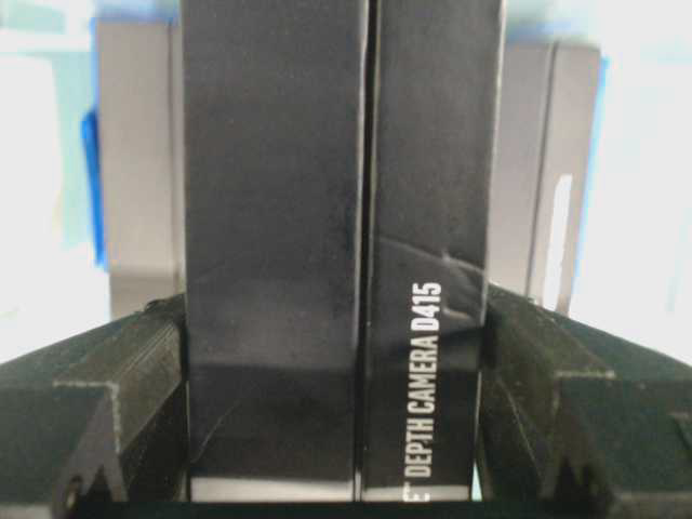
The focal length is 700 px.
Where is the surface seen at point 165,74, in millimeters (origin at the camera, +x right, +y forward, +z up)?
(-73, 292, 81)

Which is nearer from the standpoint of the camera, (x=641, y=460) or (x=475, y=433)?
(x=641, y=460)

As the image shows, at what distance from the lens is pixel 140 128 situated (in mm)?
298

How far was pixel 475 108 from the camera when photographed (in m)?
0.112

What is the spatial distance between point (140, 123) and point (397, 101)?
0.211 metres

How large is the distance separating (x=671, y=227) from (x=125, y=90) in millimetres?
318

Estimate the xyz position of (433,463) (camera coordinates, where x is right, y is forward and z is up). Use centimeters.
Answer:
(1.6, 12.7, -3.5)

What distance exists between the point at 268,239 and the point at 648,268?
1.209ft

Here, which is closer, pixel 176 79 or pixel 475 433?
pixel 475 433

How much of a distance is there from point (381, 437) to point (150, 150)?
0.211 m

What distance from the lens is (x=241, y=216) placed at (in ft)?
0.376

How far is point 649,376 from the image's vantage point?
0.298 ft

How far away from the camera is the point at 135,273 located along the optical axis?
1.018 ft

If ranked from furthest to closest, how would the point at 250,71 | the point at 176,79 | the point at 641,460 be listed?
1. the point at 176,79
2. the point at 250,71
3. the point at 641,460

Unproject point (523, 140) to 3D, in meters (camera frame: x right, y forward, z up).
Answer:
(0.077, 0.298, 0.054)

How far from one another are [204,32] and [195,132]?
0.050ft

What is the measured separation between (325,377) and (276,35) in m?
0.057

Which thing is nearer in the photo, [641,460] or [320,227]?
[641,460]

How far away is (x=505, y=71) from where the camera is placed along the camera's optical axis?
29.1cm

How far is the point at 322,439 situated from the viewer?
0.410 ft

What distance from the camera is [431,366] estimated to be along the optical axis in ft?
0.403

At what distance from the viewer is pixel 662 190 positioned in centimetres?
41.5

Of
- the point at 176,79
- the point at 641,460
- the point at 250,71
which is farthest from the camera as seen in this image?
the point at 176,79
